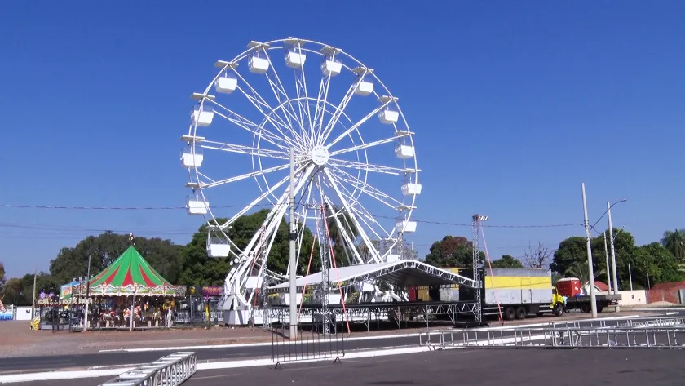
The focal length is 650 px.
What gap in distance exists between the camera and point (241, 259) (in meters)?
42.9

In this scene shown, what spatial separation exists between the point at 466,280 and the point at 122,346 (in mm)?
20266

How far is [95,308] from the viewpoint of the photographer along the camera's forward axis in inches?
1955

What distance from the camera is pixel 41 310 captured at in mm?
52531

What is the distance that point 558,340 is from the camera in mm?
23406

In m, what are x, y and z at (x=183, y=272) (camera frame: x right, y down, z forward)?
(-19.03, 9.54, 77.44)

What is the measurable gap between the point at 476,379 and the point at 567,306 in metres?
45.2

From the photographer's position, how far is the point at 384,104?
46.3 metres

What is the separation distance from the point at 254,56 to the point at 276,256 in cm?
3446

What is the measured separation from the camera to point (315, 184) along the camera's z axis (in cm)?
4262

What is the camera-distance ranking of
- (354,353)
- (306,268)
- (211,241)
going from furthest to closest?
(306,268) > (211,241) > (354,353)

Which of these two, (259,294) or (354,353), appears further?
(259,294)

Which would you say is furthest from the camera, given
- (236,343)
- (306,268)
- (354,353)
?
(306,268)

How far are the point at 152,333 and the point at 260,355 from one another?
55.1 feet

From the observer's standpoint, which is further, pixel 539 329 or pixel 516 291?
pixel 516 291

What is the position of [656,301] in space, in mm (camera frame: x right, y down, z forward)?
(38246, 13195, 78938)

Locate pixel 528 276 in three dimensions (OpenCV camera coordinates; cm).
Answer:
(1298, 579, 4519)

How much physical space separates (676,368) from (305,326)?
90.4 ft

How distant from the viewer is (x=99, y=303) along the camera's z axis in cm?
4862

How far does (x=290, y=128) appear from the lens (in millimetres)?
41656

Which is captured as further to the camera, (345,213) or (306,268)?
(306,268)

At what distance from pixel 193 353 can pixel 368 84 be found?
3138cm

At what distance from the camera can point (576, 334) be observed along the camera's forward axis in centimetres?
2295
